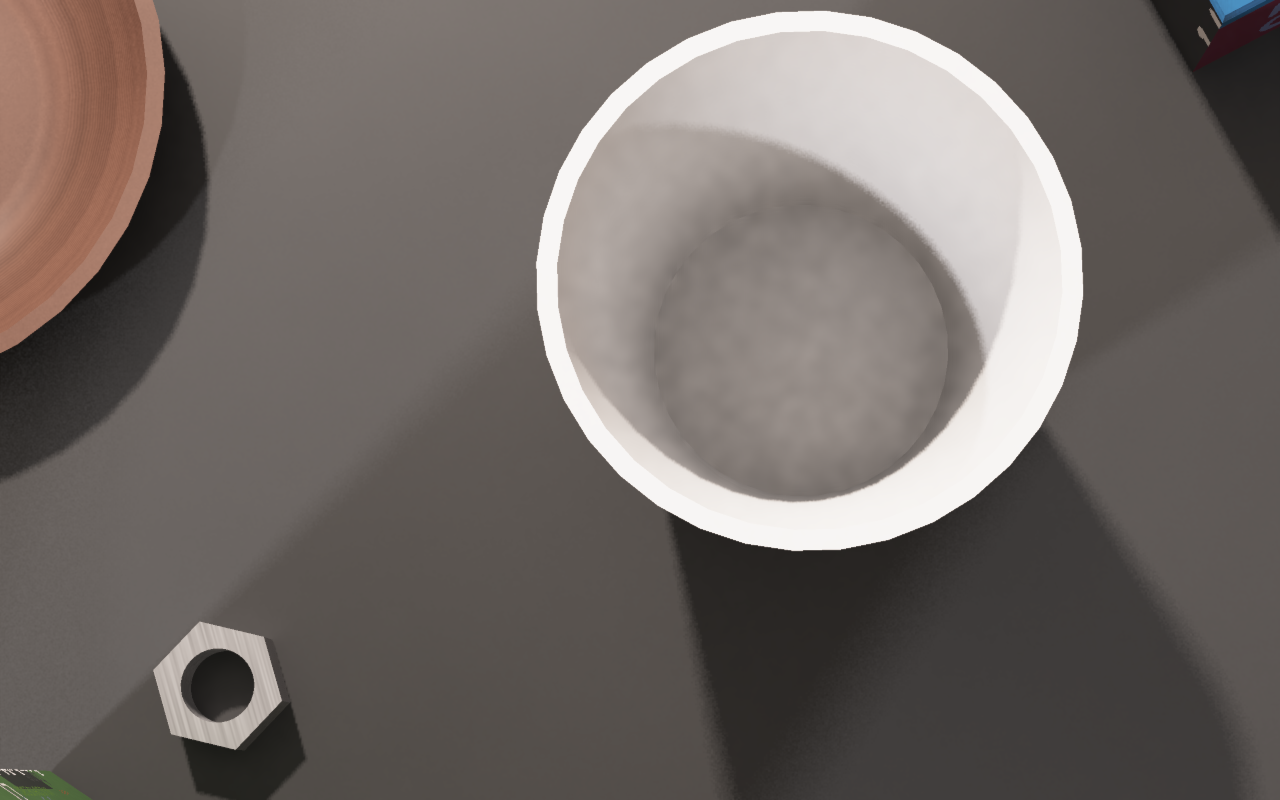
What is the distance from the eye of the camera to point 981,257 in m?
0.525

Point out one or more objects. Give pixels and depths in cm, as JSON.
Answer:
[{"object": "nut", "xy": [182, 673], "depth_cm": 54.9}]

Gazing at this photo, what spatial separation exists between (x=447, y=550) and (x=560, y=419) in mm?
29

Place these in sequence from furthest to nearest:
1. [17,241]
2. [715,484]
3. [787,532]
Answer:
[17,241] > [715,484] > [787,532]

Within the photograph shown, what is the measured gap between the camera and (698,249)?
56.1 centimetres

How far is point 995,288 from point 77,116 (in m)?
0.162

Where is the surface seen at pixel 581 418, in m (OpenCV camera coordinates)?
(-0.009, 0.003, 0.480)

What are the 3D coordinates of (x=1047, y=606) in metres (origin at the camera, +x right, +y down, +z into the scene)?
(0.069, 0.035, 0.556)

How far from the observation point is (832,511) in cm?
51.2

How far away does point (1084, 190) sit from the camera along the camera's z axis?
22.20 inches

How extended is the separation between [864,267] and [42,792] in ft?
0.531

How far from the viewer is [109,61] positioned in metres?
0.562

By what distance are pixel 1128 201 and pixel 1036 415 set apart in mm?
97

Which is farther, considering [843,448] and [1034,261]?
[843,448]

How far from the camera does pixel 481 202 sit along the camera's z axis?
56.7 centimetres

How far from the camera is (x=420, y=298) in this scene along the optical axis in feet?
1.855

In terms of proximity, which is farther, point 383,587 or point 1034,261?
point 383,587

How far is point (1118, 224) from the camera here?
0.563 meters
